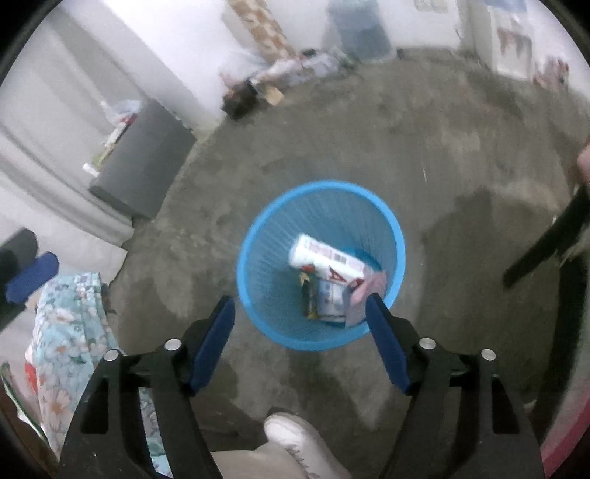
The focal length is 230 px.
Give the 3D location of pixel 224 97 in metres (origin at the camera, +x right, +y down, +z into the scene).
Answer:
(-0.455, -0.875, 1.076)

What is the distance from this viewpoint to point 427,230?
500 millimetres

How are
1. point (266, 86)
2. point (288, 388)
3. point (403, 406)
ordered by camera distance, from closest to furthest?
point (403, 406)
point (288, 388)
point (266, 86)

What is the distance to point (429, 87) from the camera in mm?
682

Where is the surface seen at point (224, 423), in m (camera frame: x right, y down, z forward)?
(-0.226, 0.517, 0.487)

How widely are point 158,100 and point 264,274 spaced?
135.0 cm

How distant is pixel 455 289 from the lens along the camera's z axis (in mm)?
424

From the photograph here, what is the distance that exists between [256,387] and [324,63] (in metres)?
1.337

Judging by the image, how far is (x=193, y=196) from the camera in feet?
3.111

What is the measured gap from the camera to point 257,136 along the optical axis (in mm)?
938

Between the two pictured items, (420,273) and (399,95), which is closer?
(420,273)

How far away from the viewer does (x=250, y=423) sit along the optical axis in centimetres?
46.6

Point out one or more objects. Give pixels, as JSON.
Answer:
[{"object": "smaller blue-white can", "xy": [330, 298]}, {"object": "dark wrapper", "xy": [309, 294]}, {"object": "white shoe", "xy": [295, 438]}, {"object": "pink scrap", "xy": [371, 285]}]

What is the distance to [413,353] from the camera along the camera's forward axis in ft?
0.234

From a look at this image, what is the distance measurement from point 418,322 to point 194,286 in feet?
2.270

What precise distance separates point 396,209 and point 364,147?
26.2 cm

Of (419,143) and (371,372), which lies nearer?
(371,372)

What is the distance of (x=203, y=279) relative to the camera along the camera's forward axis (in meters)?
0.718
